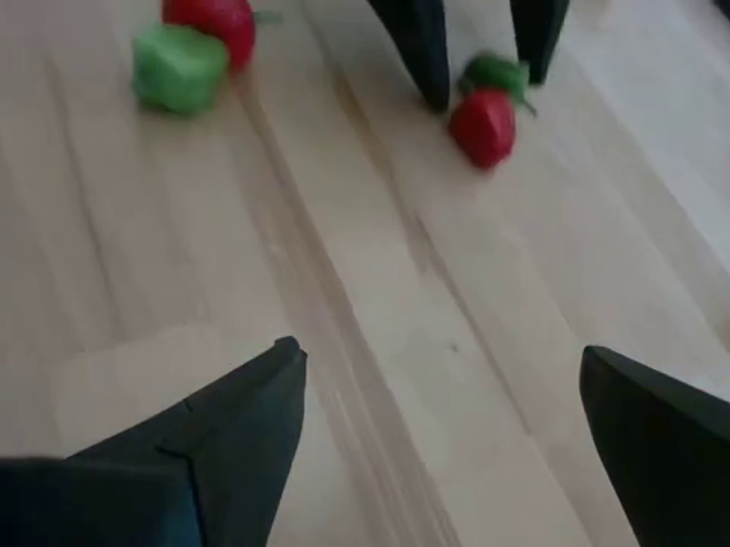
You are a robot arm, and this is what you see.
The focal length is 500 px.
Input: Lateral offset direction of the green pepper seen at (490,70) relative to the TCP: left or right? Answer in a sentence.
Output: The green pepper seen at (490,70) lies to the gripper's right.
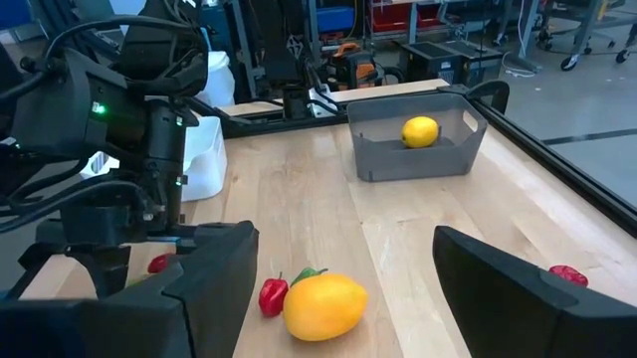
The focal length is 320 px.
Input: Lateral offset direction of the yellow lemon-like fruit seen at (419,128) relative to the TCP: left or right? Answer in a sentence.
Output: The yellow lemon-like fruit seen at (419,128) lies to the gripper's right.
